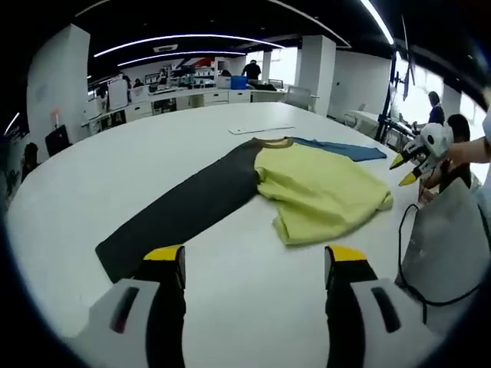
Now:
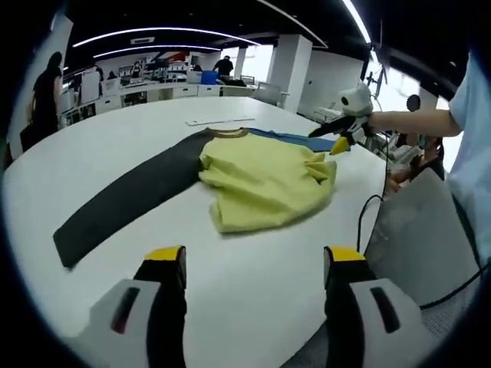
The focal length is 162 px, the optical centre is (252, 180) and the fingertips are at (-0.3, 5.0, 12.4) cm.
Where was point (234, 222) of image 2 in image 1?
[299, 235]
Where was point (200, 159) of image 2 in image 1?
[257, 172]
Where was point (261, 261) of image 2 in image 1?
[322, 270]
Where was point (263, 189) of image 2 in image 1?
[320, 202]
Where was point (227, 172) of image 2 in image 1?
[284, 185]
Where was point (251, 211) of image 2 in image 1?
[310, 224]
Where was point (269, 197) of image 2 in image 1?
[326, 210]
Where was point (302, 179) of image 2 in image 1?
[352, 191]
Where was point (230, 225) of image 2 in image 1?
[296, 238]
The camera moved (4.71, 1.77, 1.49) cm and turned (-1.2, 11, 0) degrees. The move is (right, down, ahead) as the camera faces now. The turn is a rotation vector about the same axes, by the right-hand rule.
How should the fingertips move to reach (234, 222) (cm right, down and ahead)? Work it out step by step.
Match in image 1: (299, 235)
Lens distortion: too large to triangulate
Depth: about 20.4 cm
Right of the camera: about -2.4 cm
Down from the camera: about 5.4 cm
Offset = (right, down, depth) - fingertips = (-2.4, 5.4, 20.4) - (-0.3, 5.0, 12.4) = (-2.1, 0.4, 8.0) cm
Is that point where the fingertips would close? no
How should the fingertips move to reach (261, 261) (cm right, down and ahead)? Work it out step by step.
Match in image 1: (322, 270)
Lens distortion: too large to triangulate
Depth: about 17.5 cm
Right of the camera: about 1.0 cm
Down from the camera: about 9.7 cm
Offset = (right, down, depth) - fingertips = (1.0, 9.7, 17.5) - (-0.3, 5.0, 12.4) = (1.3, 4.7, 5.1) cm
Is that point where the fingertips would close? no
